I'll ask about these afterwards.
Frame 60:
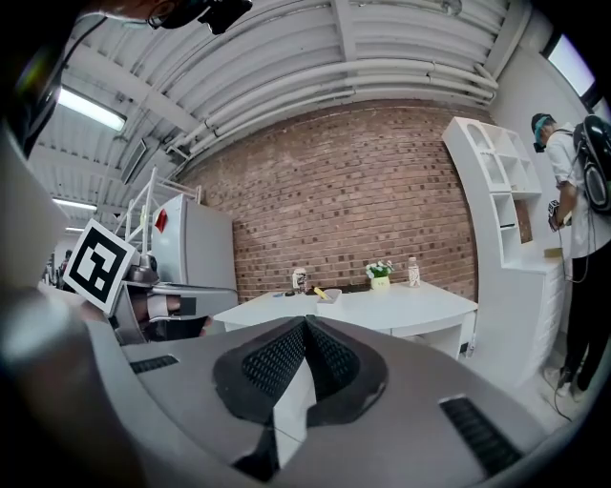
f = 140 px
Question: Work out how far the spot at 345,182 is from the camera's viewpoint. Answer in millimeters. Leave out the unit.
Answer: 1076

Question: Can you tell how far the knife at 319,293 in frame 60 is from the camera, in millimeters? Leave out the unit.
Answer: 650

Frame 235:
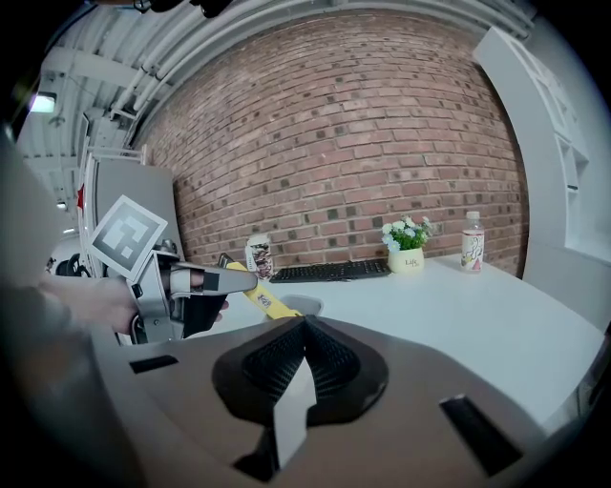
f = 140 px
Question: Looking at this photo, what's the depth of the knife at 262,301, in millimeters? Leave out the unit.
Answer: 197

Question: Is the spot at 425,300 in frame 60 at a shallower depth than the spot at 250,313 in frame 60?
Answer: yes

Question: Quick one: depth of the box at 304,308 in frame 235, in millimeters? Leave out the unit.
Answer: 236

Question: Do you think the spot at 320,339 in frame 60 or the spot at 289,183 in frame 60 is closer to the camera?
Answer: spot at 320,339 in frame 60

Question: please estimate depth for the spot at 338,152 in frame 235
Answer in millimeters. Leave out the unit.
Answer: 518

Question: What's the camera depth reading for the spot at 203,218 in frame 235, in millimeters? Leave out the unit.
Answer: 753

